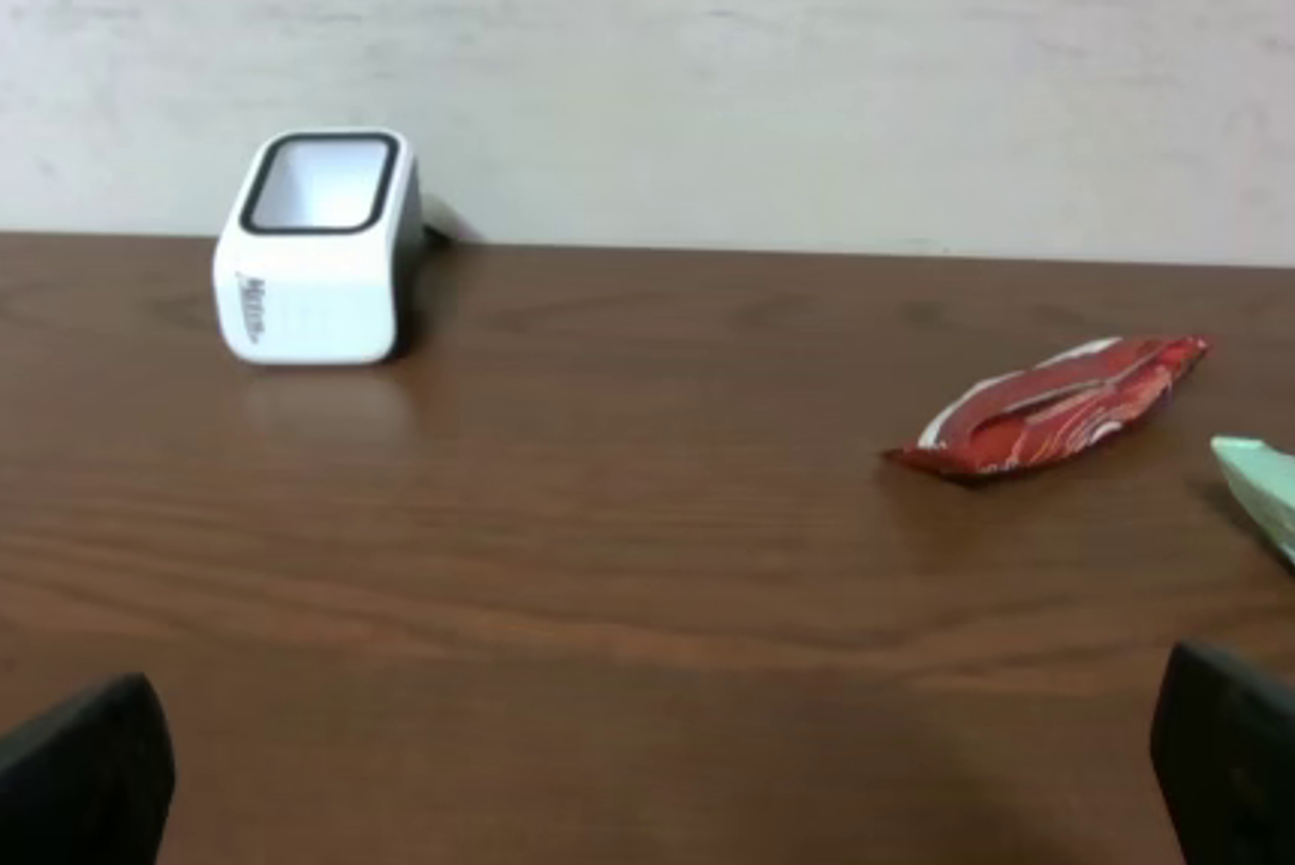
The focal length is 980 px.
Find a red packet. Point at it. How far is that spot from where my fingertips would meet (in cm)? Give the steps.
Where the fingertips would meet: at (639, 749), depth: about 9.5 cm
Red packet: at (1034, 414), depth: about 40.4 cm
Ahead = object depth - fingertip depth = 40.4 - 9.5 = 30.9 cm
Right of the fingertips: about 16.3 cm
Down from the fingertips: about -2.5 cm
Distance = sqrt(ahead^2 + right^2 + down^2) = sqrt(30.9^2 + 16.3^2 + (-2.5)^2) = 35.0 cm
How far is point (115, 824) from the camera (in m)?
0.084
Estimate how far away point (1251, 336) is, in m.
0.510
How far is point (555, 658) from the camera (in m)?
0.323
